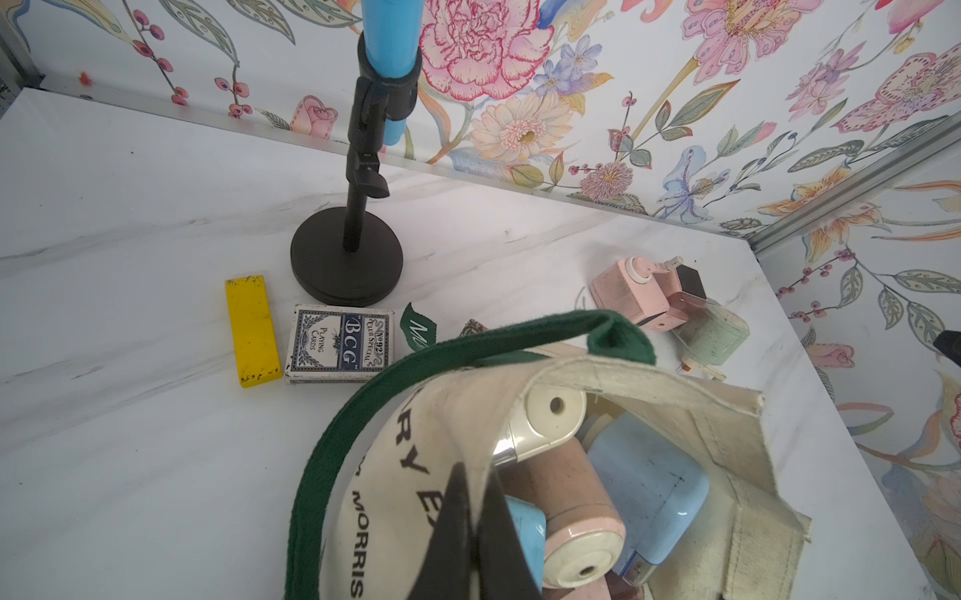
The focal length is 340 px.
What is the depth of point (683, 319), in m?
0.447
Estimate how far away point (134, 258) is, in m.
0.289
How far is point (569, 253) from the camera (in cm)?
49.1
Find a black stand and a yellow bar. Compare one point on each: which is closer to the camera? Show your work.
Black stand: pixel (345, 257), depth ≈ 34.2 cm
Yellow bar: pixel (252, 323), depth ≈ 29.0 cm
Depths: 29.0 < 34.2
Closer to the camera: yellow bar
